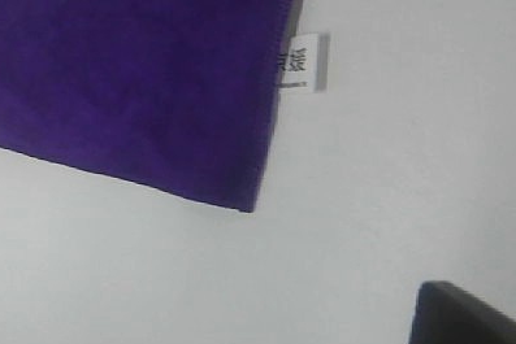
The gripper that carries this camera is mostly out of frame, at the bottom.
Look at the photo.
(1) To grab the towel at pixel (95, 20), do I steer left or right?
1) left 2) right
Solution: 1)
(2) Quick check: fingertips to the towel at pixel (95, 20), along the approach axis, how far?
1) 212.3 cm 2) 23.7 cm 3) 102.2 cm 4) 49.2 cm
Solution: 2)
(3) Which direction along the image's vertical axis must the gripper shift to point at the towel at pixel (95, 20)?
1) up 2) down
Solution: 1)
